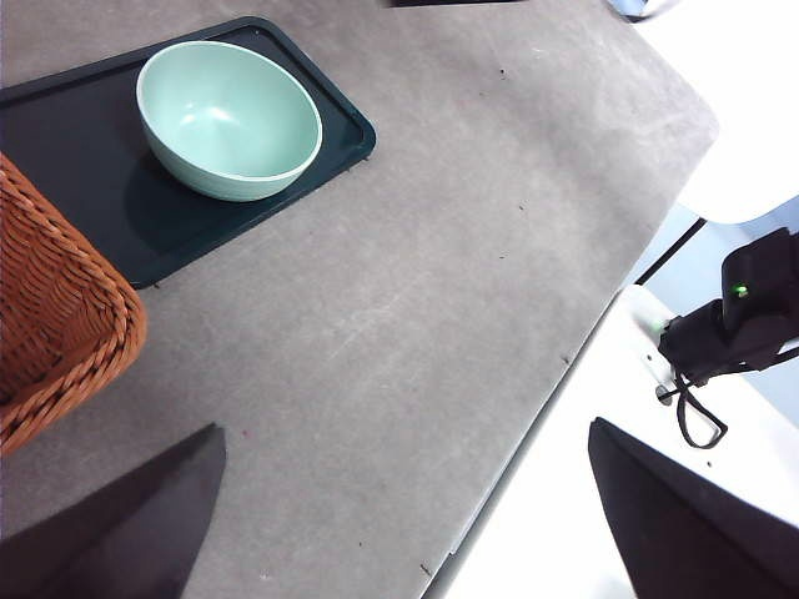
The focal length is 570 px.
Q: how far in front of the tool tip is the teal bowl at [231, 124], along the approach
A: approx. 0.355 metres
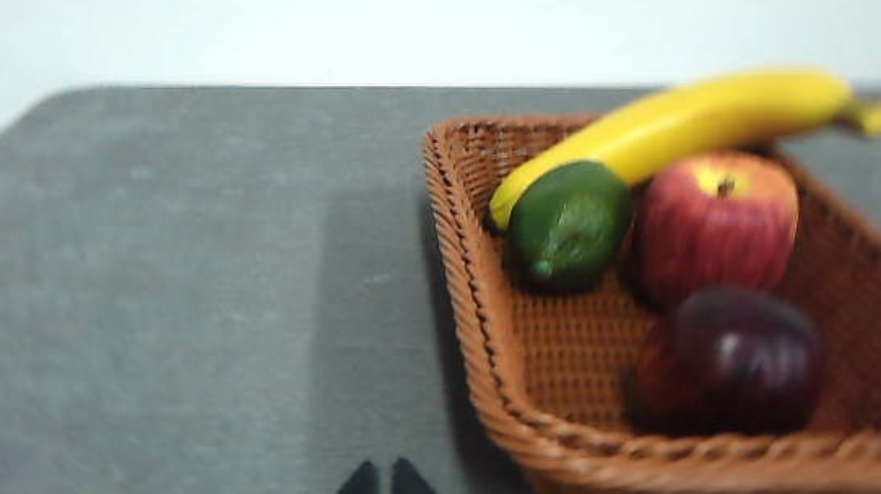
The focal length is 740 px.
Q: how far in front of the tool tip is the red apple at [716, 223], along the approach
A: approx. 0.204 metres
